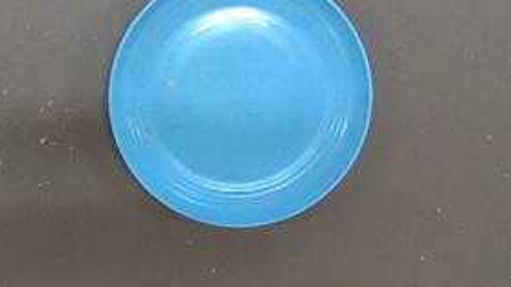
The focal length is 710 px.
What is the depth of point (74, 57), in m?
0.55
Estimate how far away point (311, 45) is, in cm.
54.5
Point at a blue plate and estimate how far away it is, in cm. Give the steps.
Position in the image: (239, 94)
Opposite edges: (109, 95), (372, 95)
Apparent size = 372 - 109 = 263 px
Actual size ~ 19.9 cm
Depth = focal length * actual size / apparent size = 710 * 19.9 / 263 = 53.7 cm
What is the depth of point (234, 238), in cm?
56.6
